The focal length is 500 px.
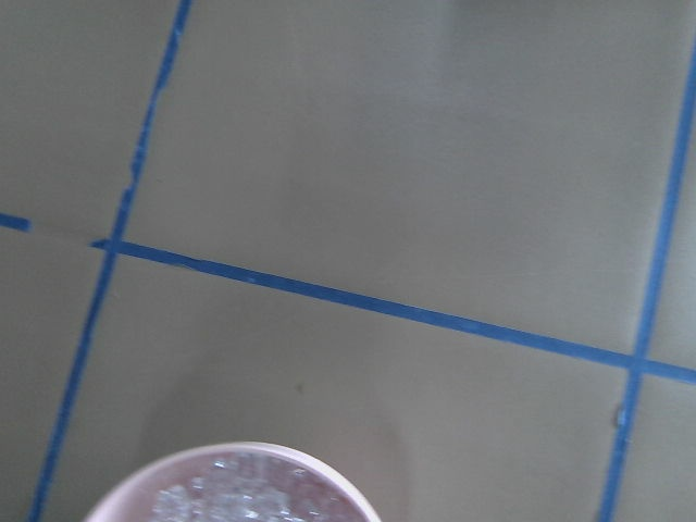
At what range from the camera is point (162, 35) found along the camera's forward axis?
41.1 centimetres

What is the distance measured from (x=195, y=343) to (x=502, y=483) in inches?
9.82

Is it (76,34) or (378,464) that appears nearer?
(378,464)

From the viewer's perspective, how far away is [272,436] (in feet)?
1.229

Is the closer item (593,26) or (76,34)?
(593,26)

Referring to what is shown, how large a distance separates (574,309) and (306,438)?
220 millimetres

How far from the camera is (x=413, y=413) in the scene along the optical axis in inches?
14.58

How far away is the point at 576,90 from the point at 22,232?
449 millimetres

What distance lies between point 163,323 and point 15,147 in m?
0.192

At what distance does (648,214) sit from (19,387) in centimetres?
49.7

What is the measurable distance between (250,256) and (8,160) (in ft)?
0.711

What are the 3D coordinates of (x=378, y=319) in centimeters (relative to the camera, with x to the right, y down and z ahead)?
(2.2, 4.5, 37.8)

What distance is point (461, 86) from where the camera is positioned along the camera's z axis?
390 millimetres

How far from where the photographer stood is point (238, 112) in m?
0.399

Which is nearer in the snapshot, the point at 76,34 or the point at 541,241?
the point at 541,241

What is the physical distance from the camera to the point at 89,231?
39.7cm

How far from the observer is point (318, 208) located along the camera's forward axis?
388mm

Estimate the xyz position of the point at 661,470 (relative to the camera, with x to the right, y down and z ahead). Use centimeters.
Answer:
(22.3, 15.1, 35.7)

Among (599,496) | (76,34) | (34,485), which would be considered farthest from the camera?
(76,34)

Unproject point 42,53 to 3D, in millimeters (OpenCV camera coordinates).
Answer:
(-254, -171, 416)

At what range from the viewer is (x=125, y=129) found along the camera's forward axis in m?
0.404

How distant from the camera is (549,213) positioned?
37.8 cm

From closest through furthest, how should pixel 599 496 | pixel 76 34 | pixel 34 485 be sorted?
pixel 599 496
pixel 34 485
pixel 76 34
